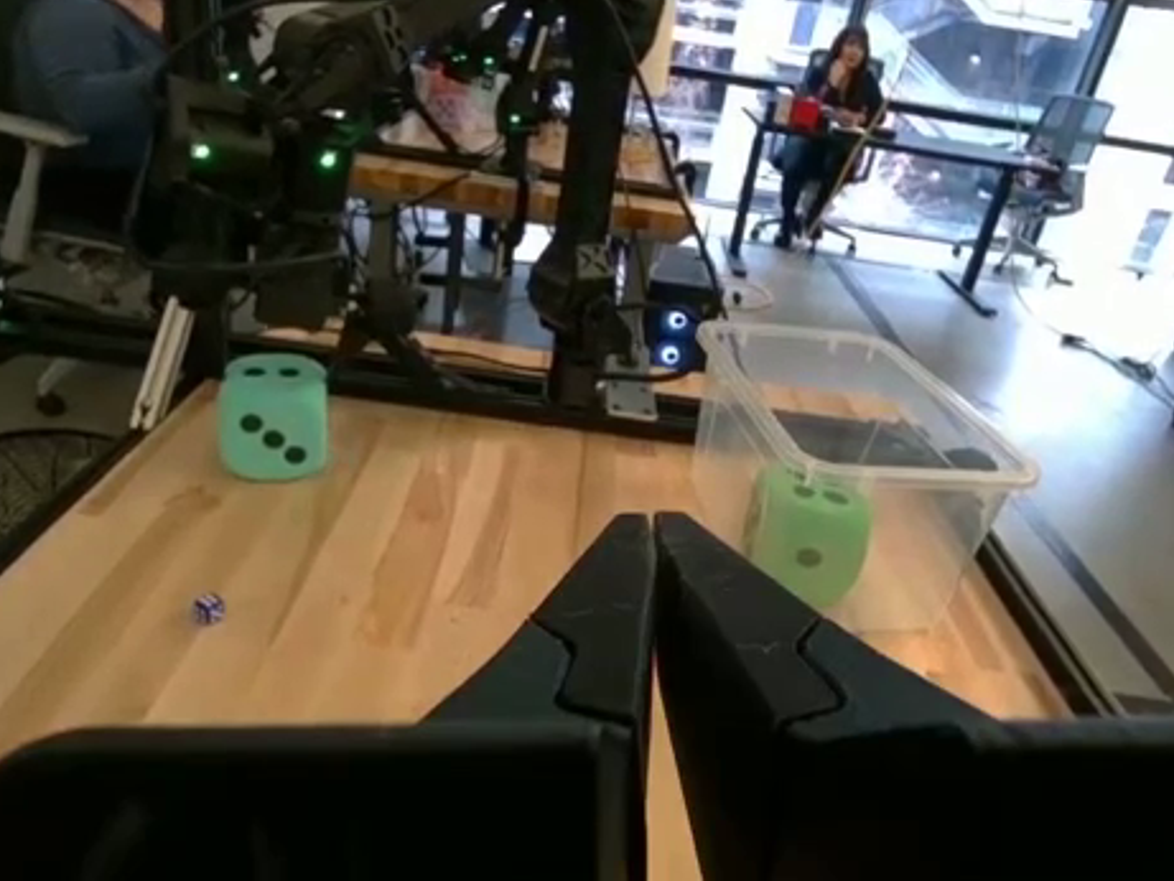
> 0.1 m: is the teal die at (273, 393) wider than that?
no
